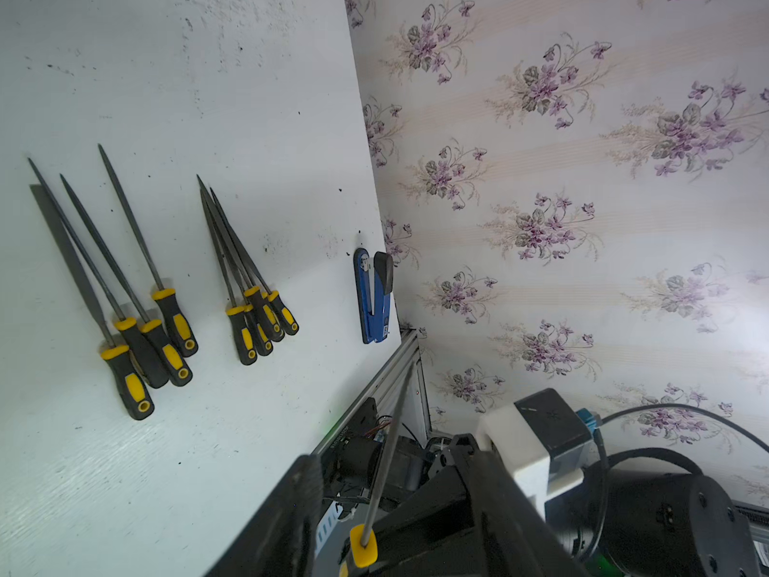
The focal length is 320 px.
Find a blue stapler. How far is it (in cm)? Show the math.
Pixel: (371, 271)
Edges: (372, 259), (382, 340)
Span in the image = √((382 − 372)² + (340 − 259)²) = 82 px
Physical span ≈ 13.5 cm
Distance = focal length × physical span / span in the image = 320 × 13.5 / 82 = 52.7 cm
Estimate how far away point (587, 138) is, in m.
0.52
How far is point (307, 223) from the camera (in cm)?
45.5
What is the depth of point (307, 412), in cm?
45.7
